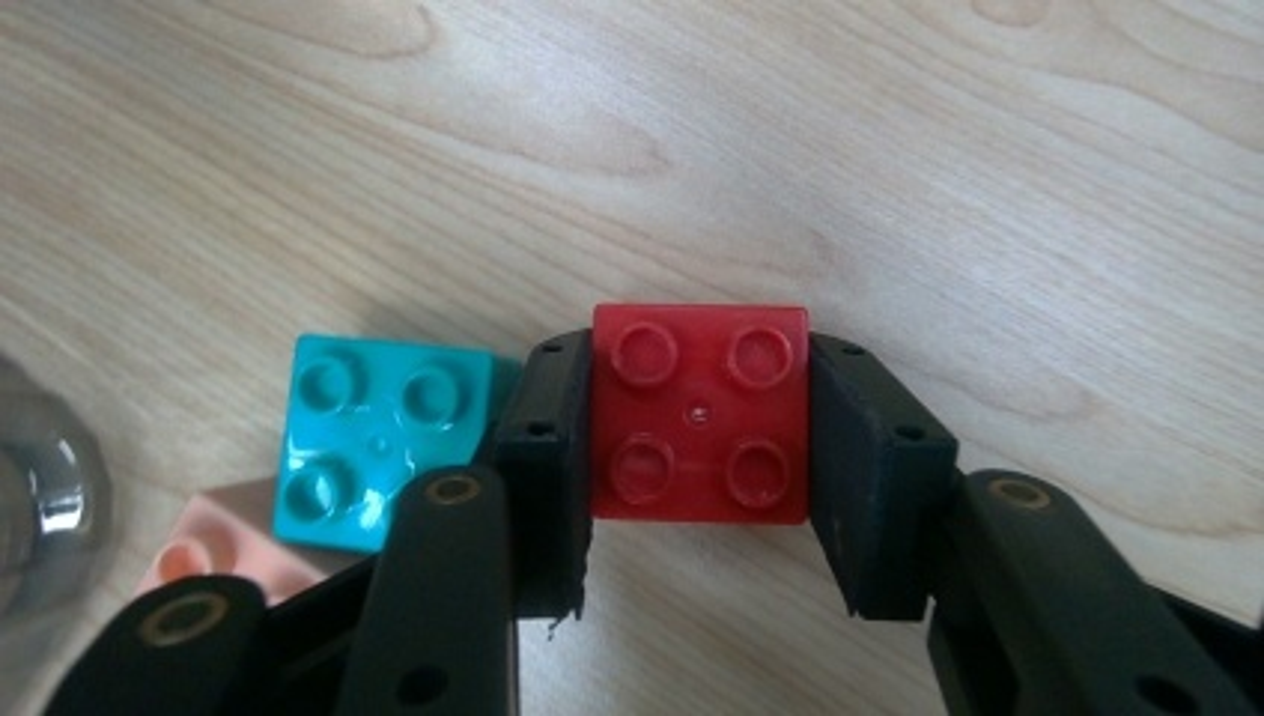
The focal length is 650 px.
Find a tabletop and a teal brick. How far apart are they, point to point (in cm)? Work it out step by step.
Tabletop: at (967, 180), depth ≈ 11.2 cm
Teal brick: at (386, 440), depth ≈ 9.8 cm
Difference across the image ≈ 10.5 cm
Depth difference = 11.2 - 9.8 = 1.4 cm
Distance = √(difference across the image² + depth difference²) = √(10.5² + 1.4²) = 10.6 cm
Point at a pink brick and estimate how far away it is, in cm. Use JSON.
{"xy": [210, 556], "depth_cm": 9.6}
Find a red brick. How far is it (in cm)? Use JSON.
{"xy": [702, 413], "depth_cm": 8.8}
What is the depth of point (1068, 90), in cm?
11.2
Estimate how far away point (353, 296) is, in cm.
12.0
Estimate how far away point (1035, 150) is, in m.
0.112
